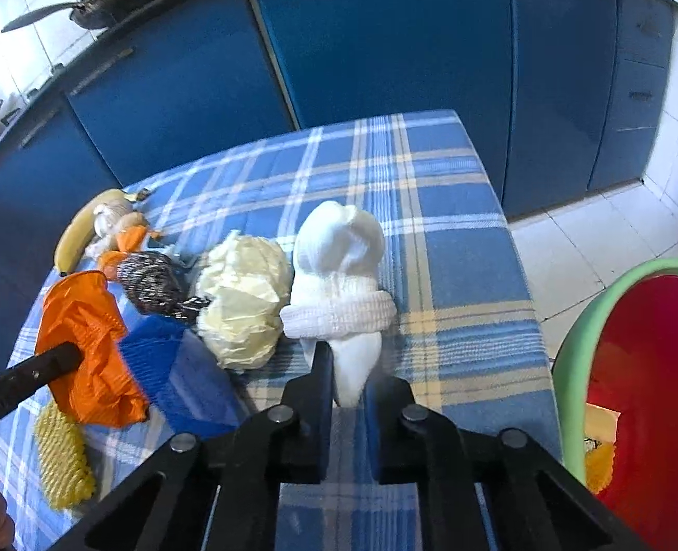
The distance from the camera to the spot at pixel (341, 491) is 12 centimeters.
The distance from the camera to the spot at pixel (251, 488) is 5 centimeters.
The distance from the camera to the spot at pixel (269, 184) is 27 centimeters.
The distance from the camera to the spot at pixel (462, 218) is 19 centimeters.
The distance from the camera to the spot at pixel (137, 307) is 18 centimeters.
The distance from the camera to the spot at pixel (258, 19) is 37 centimeters.
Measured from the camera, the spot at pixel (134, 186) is 38 centimeters away.
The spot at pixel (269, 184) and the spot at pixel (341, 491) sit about 24 centimeters from each other.
